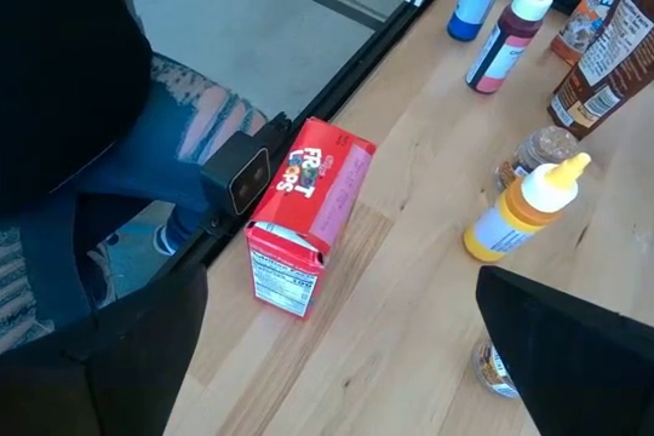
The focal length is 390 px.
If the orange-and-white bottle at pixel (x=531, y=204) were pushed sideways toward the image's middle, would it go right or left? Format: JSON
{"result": "left"}
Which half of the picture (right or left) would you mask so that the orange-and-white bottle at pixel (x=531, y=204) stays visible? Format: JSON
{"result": "left"}
